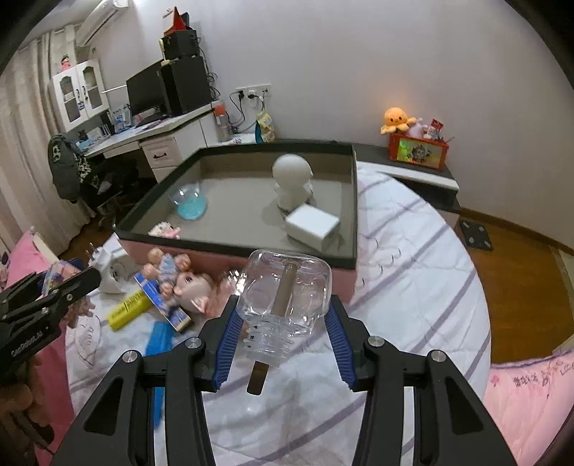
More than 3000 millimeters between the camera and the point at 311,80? no
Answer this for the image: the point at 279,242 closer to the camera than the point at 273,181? yes
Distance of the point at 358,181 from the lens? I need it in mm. 327
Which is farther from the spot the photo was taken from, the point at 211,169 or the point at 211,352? point at 211,169
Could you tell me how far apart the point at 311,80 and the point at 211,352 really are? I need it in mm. 1415
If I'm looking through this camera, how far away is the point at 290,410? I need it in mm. 132
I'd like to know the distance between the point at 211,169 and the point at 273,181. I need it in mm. 137
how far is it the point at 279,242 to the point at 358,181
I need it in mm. 174
